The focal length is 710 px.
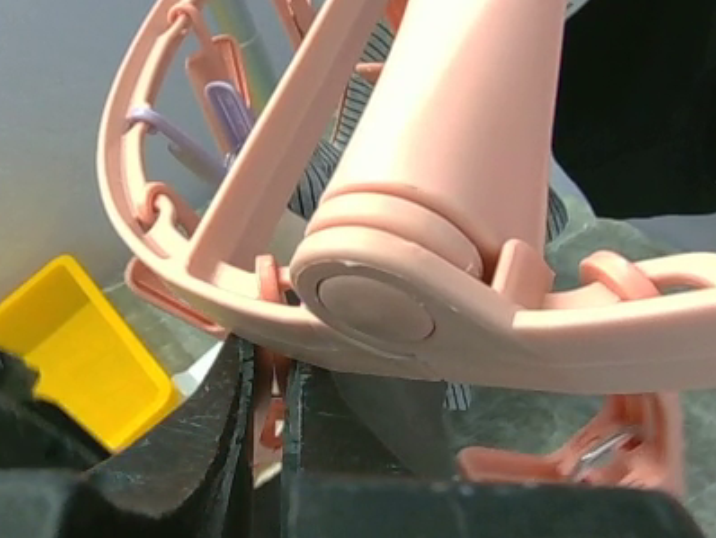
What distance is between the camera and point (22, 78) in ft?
1.983

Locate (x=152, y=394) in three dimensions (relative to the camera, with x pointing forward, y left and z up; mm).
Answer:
(622, 185, -113)

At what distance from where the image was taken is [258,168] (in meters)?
0.151

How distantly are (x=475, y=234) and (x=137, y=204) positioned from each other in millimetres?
87

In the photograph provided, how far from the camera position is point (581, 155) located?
0.443m

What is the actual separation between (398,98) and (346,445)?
55mm

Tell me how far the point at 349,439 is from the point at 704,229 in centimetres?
50.4

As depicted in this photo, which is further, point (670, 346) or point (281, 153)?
point (281, 153)

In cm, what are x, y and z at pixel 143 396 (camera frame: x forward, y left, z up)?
(62.4, 19.4, -11.5)

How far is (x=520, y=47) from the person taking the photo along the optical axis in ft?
0.386

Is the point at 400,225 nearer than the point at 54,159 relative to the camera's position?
Yes

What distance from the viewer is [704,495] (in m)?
0.446

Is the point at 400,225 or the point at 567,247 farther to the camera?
the point at 567,247

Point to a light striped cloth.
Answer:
(344,141)

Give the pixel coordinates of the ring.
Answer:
(470, 105)

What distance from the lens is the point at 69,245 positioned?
0.706 meters

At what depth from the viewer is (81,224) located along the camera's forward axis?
2.306 ft

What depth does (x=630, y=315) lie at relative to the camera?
0.096 meters

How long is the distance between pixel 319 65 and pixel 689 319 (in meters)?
0.107
